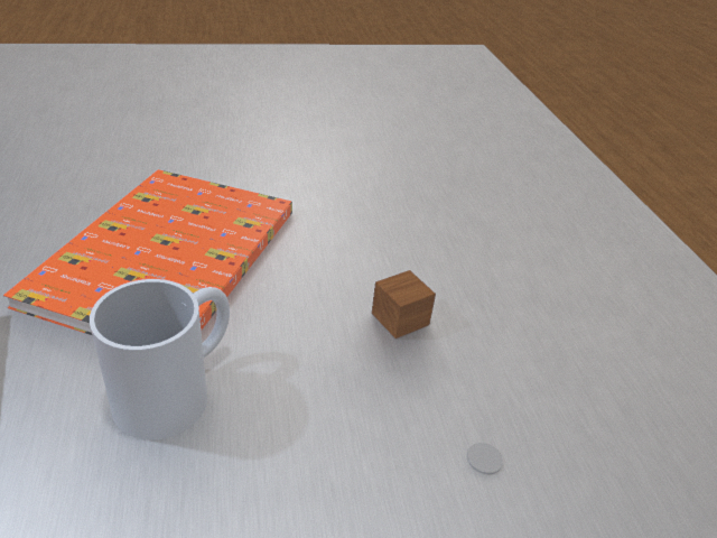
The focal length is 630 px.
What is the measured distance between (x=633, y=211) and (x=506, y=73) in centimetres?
43.6

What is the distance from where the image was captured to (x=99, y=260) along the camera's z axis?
568mm

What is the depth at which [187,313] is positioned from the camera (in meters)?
0.442

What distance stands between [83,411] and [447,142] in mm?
583

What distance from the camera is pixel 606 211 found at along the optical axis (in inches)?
29.11

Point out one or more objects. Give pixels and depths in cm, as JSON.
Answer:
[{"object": "mug", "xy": [158, 372], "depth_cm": 39.9}, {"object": "coin", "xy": [484, 458], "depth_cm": 44.8}, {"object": "book", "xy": [155, 244], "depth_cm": 59.4}, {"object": "cube", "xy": [402, 304], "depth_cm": 52.0}]

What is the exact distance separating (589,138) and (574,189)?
75.04 inches

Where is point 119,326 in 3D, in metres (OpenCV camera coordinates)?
(-0.172, 0.041, 0.441)

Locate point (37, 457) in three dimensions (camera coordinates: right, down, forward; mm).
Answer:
(-219, 129, 417)

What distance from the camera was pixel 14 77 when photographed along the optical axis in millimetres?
922

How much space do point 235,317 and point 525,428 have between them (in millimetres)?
254

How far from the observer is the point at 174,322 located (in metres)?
0.457

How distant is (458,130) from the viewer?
34.87 inches

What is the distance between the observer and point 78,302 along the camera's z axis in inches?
20.51

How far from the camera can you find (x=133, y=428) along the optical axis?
0.431 m
